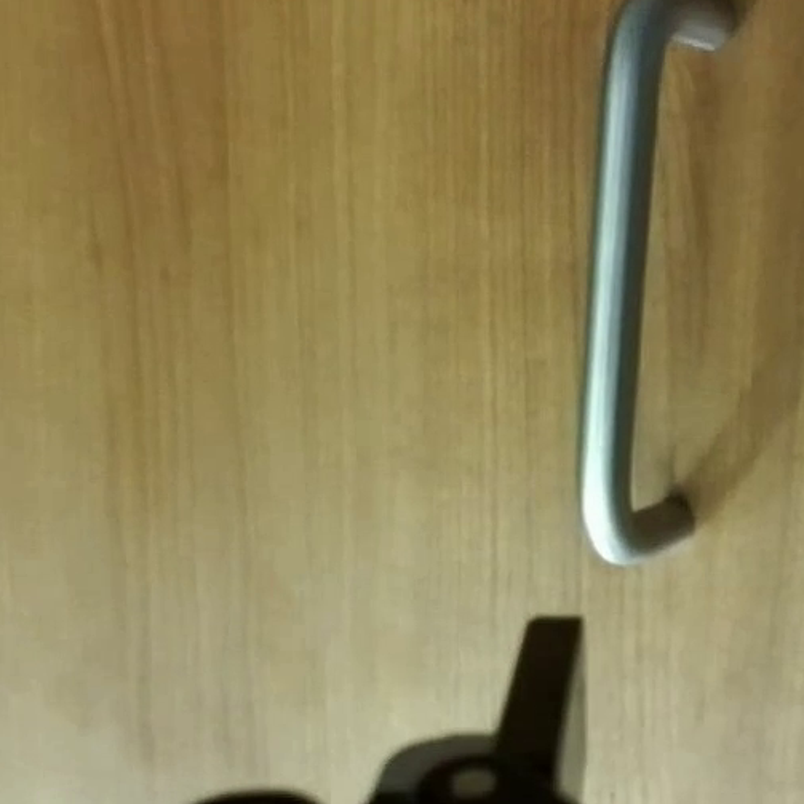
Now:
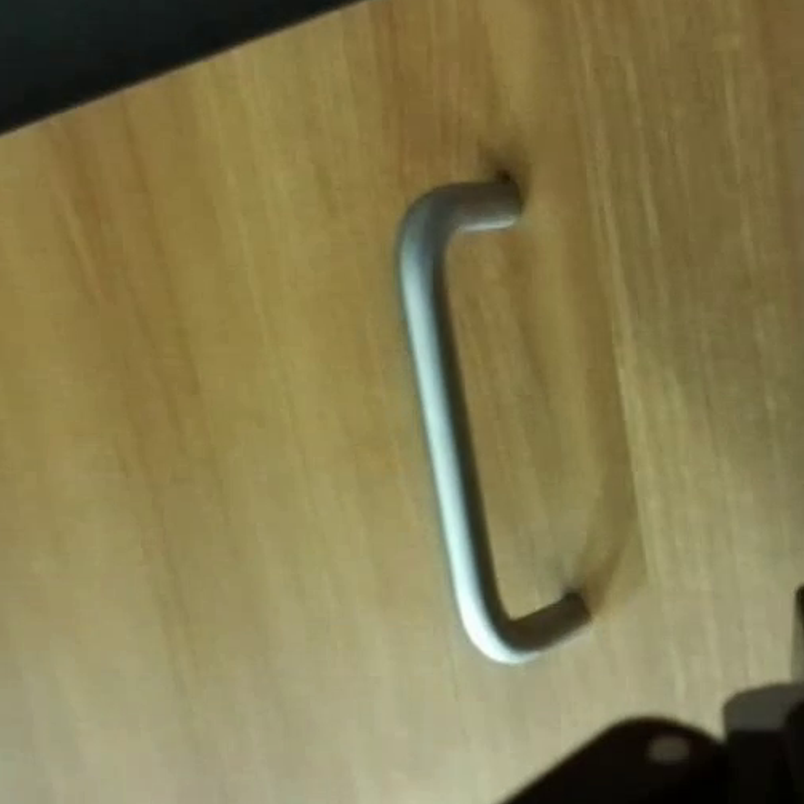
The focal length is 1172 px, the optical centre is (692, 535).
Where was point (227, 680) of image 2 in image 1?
[184, 527]
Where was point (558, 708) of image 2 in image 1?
[624, 624]
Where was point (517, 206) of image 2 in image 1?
[730, 27]
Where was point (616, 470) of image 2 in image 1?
[769, 361]
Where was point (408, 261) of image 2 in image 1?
[618, 59]
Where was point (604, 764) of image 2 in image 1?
on the gripper
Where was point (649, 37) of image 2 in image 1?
out of view
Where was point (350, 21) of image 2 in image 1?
out of view
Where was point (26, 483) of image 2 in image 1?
out of view
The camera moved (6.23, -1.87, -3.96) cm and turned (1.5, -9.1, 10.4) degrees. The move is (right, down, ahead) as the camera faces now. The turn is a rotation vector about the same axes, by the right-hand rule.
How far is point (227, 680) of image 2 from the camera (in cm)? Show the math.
Same point in image 1: (184, 527)
Lens distortion: small
Corrected for the turn = (184, 527) rotated by (-1.5, 9.1, -10.4) degrees = (400, 628)
Disparity in x = 400 - 227 = 173 px
Pixels from centre = 400 - 692 = -292 px
Depth = (focal length * move right - pixels from centre * move ahead) / disparity = (1172 * 6.23 - (-292) * (-3.96)) / 173 = (7301.56 - 1156.32) / 173 = 6145.24 / 173 = 35.5 cm
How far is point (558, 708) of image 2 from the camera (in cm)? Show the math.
Same point in image 1: (624, 624)
Lens distortion: small
Corrected for the turn = (624, 624) rotated by (-1.5, 9.1, -10.4) degrees = (830, 649)
Disparity in x = 830 - 558 = 272 px
Pixels from centre = 830 - 692 = 138 px
Depth = (focal length * move right - pixels from centre * move ahead) / disparity = (1172 * 6.23 - 138 * (-3.96)) / 272 = (7301.56 - (-546.48)) / 272 = 7848.04 / 272 = 28.9 cm
